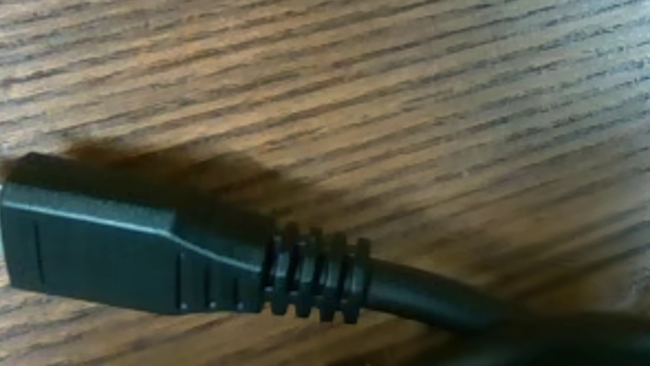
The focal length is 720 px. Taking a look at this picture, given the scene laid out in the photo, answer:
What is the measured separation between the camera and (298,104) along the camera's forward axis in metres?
0.091

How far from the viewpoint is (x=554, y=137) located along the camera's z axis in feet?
0.329

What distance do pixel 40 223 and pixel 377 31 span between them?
1.82 inches

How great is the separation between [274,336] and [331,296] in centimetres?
1.5

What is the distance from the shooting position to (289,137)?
0.092 m

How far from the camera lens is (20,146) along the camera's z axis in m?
0.085

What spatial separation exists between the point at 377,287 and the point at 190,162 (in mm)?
28

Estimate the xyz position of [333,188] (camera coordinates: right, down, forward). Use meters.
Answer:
(0.001, 0.001, 0.094)

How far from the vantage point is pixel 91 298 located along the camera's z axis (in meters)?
0.085

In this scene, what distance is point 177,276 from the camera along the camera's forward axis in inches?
3.24

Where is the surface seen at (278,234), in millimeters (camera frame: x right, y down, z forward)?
(-5, 6, 84)

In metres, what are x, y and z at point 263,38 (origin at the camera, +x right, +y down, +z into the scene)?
(-0.008, -0.018, 0.089)

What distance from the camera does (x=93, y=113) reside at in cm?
8.6

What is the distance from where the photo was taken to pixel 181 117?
0.290 ft

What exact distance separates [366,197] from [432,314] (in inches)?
0.70

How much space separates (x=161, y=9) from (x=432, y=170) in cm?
4.1

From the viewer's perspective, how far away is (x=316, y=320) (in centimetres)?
9.7

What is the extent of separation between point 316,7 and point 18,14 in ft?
0.113
